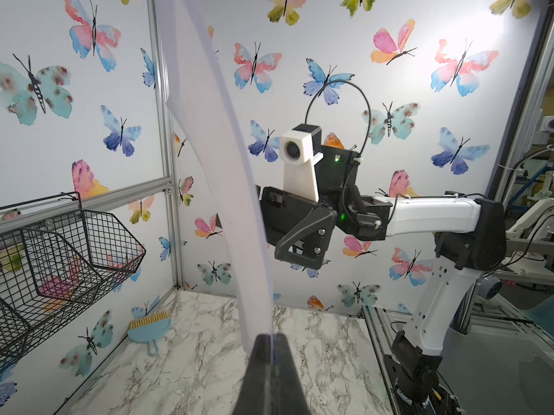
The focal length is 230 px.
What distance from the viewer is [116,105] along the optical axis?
23.14 inches

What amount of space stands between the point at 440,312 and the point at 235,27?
0.858 m

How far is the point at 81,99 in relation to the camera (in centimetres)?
49.5

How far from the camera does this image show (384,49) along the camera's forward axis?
661 mm

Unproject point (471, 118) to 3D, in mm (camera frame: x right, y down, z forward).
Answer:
(538, -232, 679)

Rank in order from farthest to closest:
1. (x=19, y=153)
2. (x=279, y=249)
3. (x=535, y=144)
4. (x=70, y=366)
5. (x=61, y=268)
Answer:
(x=535, y=144), (x=70, y=366), (x=61, y=268), (x=19, y=153), (x=279, y=249)

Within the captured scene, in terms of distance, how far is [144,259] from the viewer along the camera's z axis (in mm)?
742

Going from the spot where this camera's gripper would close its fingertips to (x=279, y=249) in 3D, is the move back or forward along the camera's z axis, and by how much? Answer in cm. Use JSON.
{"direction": "forward", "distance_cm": 13.7}

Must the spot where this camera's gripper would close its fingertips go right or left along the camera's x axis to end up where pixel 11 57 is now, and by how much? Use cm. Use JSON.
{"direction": "left", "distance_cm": 43.8}

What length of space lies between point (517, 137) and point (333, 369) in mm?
758

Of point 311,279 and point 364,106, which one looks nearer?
point 364,106

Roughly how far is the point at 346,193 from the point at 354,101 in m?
0.475

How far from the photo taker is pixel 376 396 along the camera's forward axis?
572mm

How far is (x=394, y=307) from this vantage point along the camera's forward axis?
0.868 metres

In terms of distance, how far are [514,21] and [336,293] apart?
2.845ft

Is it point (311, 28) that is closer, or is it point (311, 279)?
point (311, 28)

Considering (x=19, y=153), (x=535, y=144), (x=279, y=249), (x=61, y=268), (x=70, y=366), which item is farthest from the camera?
(x=535, y=144)

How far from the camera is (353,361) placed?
0.655 m

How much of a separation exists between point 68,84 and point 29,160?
0.171 meters

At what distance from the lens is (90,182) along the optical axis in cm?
52.9

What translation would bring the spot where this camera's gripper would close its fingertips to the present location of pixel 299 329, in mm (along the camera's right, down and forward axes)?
(76, 317, 653)

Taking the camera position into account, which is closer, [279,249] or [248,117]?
[279,249]

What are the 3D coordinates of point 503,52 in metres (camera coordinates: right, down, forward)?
(0.580, -0.374, 0.632)

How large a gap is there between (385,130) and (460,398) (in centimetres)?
68.1

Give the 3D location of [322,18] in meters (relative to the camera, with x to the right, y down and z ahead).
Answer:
(0.124, -0.491, 0.662)

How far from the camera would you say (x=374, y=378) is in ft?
2.021

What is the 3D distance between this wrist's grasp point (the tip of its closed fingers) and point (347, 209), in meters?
0.279
